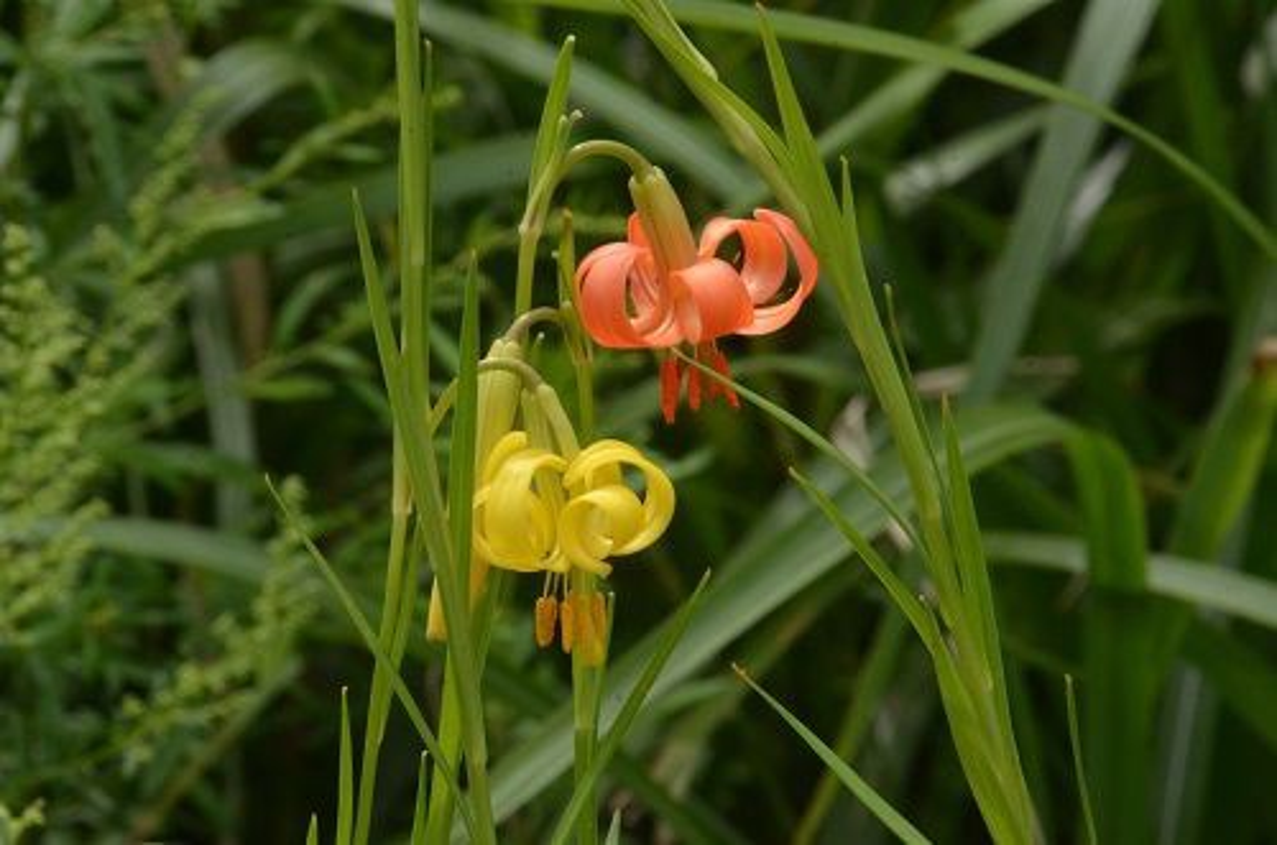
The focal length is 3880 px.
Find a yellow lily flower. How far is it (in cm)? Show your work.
Location: (568, 527)
Edge pixels: (563, 458), (588, 665)
Apparent span = √((588 - 563)² + (665 - 458)²) = 209 px
Real span ≈ 3.6 cm
Depth = focal length · real span / apparent span = 3880 · 3.6 / 209 = 66.8 cm
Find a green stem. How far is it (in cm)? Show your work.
Location: (542, 202)
Edge pixels: (514, 312), (609, 141)
Apparent span = √((609 - 514)² + (312 - 141)²) = 196 px
Real span ≈ 3.4 cm
Depth = focal length · real span / apparent span = 3880 · 3.4 / 196 = 67.3 cm
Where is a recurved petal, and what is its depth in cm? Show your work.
Location: (517, 506)
Edge pixels: (514, 568), (517, 432)
Apparent span = √((517 - 514)² + (568 - 432)²) = 136 px
Real span ≈ 2.4 cm
Depth = focal length · real span / apparent span = 3880 · 2.4 / 136 = 68.5 cm
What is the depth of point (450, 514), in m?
0.67
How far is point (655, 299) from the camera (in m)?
0.72
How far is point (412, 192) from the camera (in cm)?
66.1
